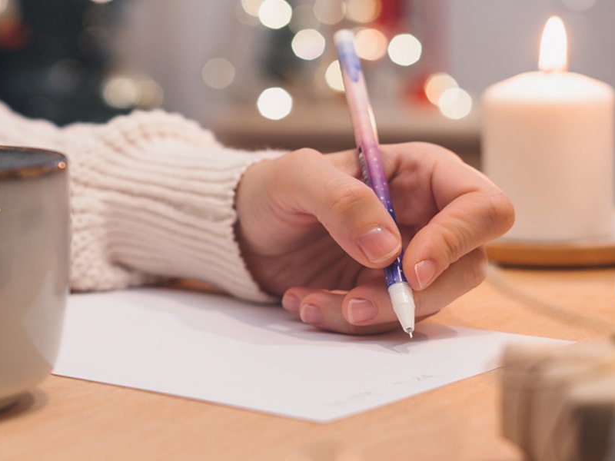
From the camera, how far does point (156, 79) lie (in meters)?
2.78

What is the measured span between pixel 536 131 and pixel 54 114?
145 cm

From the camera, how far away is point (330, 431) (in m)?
0.36

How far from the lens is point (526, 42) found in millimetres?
2015

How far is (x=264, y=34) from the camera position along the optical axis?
228 cm

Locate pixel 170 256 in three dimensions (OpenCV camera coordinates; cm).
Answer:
(-10, 2, 68)

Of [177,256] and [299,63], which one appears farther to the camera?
[299,63]

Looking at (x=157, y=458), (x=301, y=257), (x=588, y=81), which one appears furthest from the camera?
(x=588, y=81)

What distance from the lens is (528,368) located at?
11.6 inches

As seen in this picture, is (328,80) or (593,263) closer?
(593,263)

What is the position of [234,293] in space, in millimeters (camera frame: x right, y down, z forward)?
(-47, 41, 637)

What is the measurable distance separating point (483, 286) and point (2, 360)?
378 millimetres

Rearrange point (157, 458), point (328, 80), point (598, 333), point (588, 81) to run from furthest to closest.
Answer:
point (328, 80), point (588, 81), point (598, 333), point (157, 458)

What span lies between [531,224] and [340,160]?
8.4 inches

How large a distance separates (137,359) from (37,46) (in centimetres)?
164

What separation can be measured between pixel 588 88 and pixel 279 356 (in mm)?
403

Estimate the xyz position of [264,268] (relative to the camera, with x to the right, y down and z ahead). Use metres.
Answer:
(-0.03, 0.02, 0.63)

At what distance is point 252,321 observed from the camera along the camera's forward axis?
1.86 ft

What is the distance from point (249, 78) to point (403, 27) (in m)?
0.44

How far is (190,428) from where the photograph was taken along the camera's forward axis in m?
0.37

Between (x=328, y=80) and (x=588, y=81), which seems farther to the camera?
(x=328, y=80)

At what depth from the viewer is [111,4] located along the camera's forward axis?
6.82 ft

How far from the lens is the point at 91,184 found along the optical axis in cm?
72
